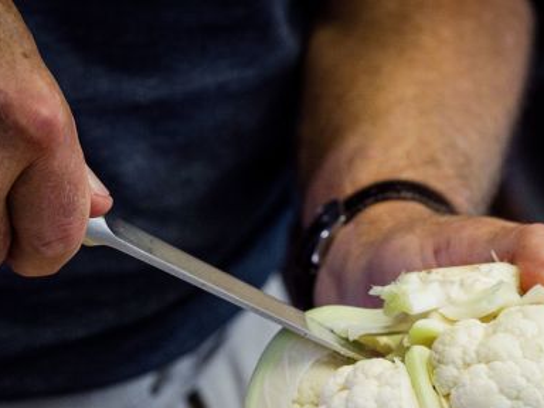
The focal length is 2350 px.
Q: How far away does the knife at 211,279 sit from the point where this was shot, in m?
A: Around 0.931 meters.
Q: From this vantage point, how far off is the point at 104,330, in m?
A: Around 1.159 meters.
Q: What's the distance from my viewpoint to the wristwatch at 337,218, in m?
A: Around 1.089 meters.
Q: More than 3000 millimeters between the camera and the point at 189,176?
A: No.
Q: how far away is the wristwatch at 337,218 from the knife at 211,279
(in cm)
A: Around 17.0 centimeters.
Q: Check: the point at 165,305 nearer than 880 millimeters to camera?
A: No.
